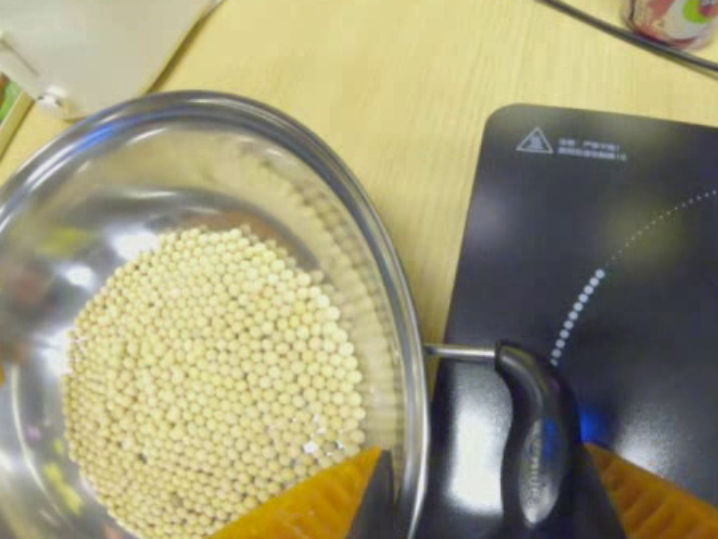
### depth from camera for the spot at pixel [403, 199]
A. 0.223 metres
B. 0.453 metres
A

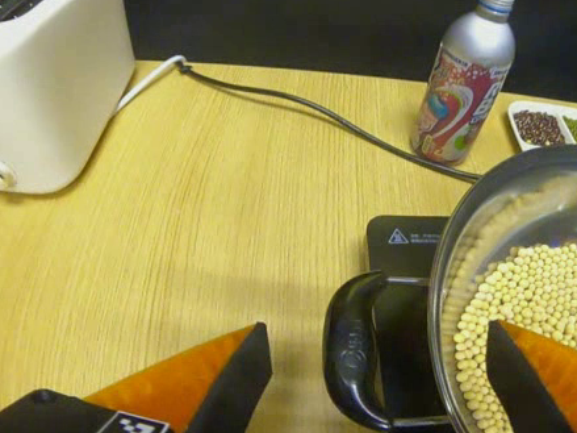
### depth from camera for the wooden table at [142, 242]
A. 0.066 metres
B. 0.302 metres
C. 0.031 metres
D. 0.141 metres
B

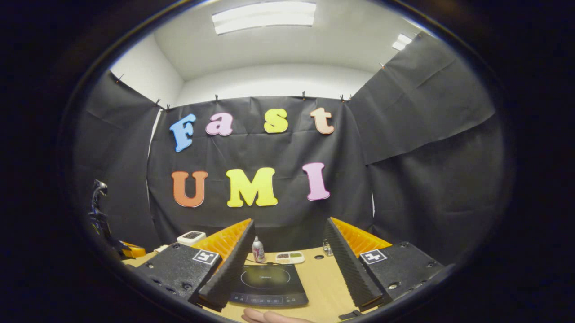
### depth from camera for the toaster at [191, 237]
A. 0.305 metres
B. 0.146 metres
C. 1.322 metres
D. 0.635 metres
D

